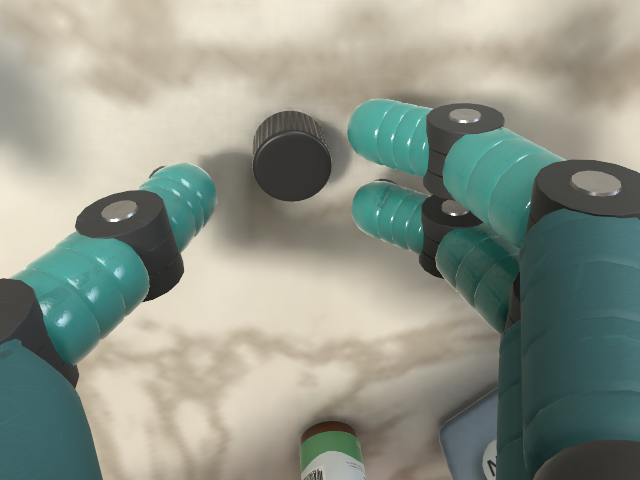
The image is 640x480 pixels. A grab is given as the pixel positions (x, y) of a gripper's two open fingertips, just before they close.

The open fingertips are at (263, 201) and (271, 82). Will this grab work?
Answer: Yes

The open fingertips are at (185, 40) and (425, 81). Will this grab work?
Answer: No

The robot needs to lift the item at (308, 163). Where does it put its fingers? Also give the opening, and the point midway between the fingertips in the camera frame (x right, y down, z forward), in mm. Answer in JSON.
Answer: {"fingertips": [[212, 158], [366, 140]], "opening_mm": 45, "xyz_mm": [-9, -26, 140]}

